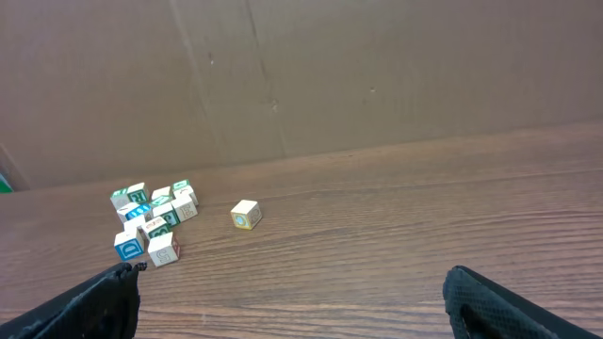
- Suppose the pale wooden cube @ (246, 213) gets towed away from the blue-lettered cube @ (128, 245). Which side of the pale wooden cube @ (246, 213) is at the front, left or right?
- right
- Which answer, left or right, is the mistaken side of the gripper where the blue-lettered cube @ (128, 245) sits in the camera view?
- right
- With the picture turned half a revolution, where would the gripper lie relative to the pale wooden cube @ (246, 213), left or right?
- left
